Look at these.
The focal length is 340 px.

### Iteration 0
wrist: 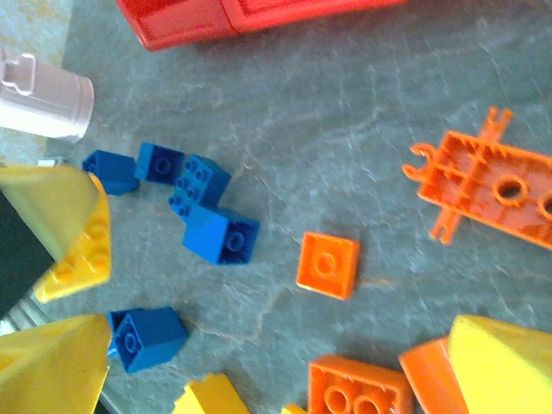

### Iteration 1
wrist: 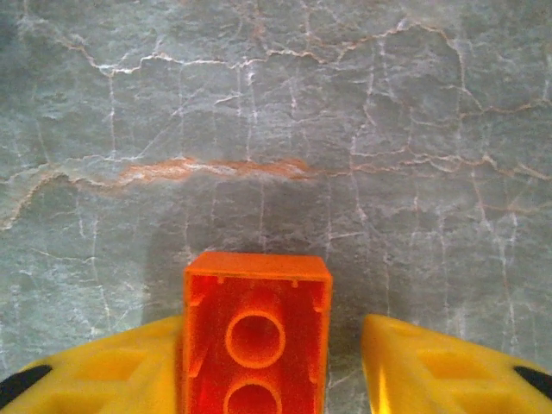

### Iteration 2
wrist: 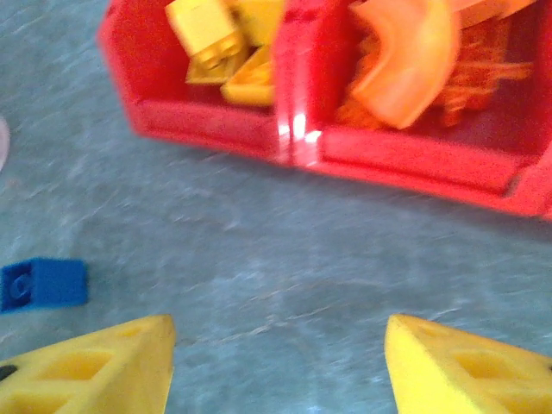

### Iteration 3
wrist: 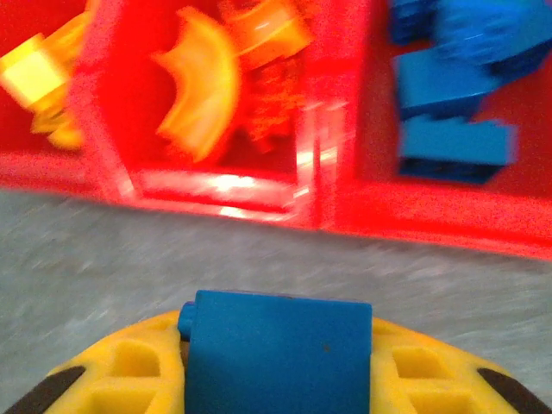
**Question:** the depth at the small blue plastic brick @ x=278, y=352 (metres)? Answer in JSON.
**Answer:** {"answer_m": 0.069}

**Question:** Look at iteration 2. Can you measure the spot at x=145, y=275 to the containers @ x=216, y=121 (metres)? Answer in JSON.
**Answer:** {"answer_m": 0.124}

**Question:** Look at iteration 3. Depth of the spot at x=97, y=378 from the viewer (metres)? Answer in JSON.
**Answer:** {"answer_m": 0.060}

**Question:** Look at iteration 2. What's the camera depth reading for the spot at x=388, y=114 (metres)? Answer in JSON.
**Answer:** {"answer_m": 0.173}

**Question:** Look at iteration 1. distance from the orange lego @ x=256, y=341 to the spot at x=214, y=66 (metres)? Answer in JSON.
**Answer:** {"answer_m": 0.072}

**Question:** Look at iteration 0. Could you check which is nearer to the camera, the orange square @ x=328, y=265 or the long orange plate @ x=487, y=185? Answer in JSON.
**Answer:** {"answer": "long orange plate"}

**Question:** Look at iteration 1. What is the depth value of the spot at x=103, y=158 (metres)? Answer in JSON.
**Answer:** {"answer_m": 0.094}

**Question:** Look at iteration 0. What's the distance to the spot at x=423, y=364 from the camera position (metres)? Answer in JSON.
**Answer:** {"answer_m": 0.153}

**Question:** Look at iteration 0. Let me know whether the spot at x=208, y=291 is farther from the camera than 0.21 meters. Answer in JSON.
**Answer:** {"answer": true}

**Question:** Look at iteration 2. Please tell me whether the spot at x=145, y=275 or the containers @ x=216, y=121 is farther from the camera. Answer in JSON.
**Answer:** {"answer": "spot at x=145, y=275"}

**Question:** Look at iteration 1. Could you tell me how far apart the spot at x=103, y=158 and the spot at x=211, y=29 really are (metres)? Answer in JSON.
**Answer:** {"answer_m": 0.047}

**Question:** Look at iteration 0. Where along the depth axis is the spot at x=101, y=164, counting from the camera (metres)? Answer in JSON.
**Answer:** {"answer_m": 0.314}

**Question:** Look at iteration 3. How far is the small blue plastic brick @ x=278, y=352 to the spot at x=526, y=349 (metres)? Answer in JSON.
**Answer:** {"answer_m": 0.155}

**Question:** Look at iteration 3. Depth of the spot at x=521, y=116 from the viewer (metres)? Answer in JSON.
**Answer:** {"answer_m": 0.185}

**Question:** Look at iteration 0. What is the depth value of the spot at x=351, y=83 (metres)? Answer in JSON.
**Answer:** {"answer_m": 0.207}

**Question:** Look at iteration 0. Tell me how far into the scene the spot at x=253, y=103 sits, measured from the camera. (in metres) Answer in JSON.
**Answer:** {"answer_m": 0.257}

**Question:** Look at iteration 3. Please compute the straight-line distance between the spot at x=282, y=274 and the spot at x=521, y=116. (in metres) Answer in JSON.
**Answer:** {"answer_m": 0.161}

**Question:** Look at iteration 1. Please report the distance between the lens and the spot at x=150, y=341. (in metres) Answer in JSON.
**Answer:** {"answer_m": 0.075}

